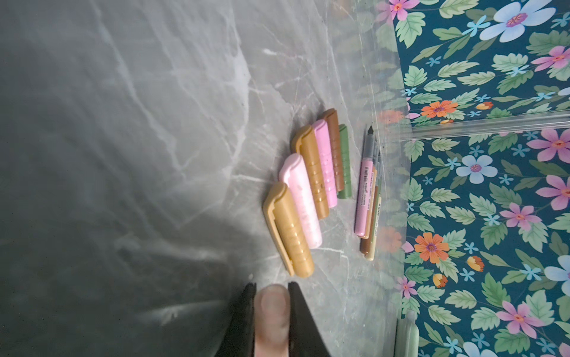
In terms of distance from the camera, does pixel (305, 22) exceed pixel (348, 89)? no
When you look at this photo, can you tell me which of the two, pixel (138, 185) or pixel (351, 197), is positioned farther away from the camera that took it? pixel (351, 197)
Please give distance of pixel (302, 325) from pixel (138, 185). Report lengths in meters. 0.070 metres
